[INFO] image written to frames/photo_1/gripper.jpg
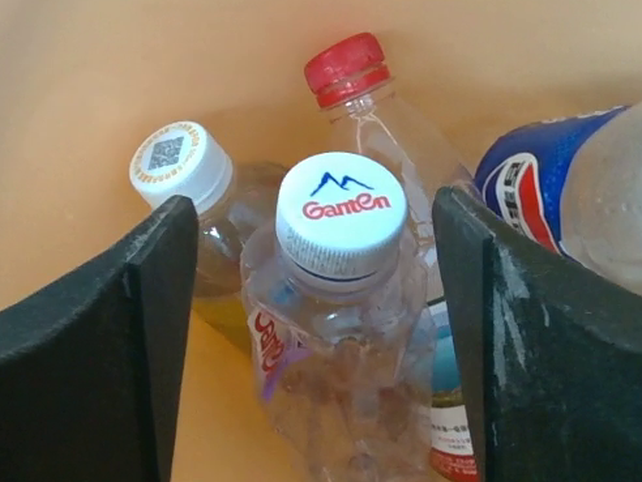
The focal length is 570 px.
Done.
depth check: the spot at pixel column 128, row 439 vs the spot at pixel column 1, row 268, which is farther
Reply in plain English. The spot at pixel column 1, row 268 is farther.
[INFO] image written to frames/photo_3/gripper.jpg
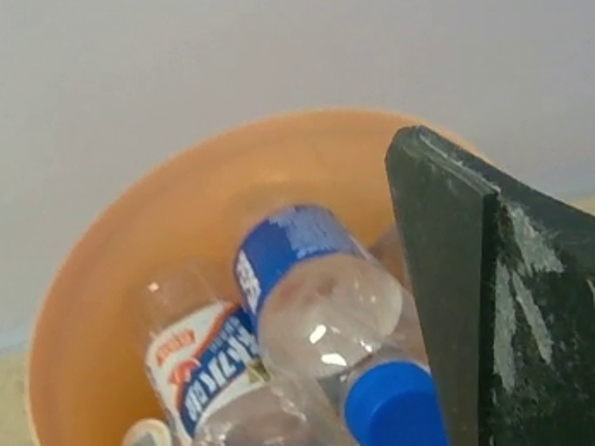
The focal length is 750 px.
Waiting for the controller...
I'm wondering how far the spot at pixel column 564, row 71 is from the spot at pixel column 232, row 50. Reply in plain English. Close to 21.0 centimeters.
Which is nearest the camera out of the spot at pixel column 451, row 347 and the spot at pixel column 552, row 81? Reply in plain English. Pretty sure it's the spot at pixel column 451, row 347.
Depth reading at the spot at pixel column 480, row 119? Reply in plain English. Roughly 51.3 centimeters.
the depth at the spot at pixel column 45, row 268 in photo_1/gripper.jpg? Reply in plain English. The depth is 15.9 centimeters.
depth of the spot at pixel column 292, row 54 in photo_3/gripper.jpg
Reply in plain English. Roughly 48.4 centimeters.
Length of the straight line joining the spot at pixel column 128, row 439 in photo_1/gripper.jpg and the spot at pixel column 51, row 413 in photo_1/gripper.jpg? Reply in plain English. About 2.4 centimeters, straight-line.
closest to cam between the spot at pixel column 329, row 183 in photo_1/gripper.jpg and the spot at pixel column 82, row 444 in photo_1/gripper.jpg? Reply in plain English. The spot at pixel column 82, row 444 in photo_1/gripper.jpg is nearer the lens.
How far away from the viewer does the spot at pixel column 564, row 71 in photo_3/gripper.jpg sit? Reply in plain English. About 50.5 centimeters from the camera.
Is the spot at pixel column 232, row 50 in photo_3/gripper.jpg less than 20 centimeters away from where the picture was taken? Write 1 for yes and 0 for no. 0
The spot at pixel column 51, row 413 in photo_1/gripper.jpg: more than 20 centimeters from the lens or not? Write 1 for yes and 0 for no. 0
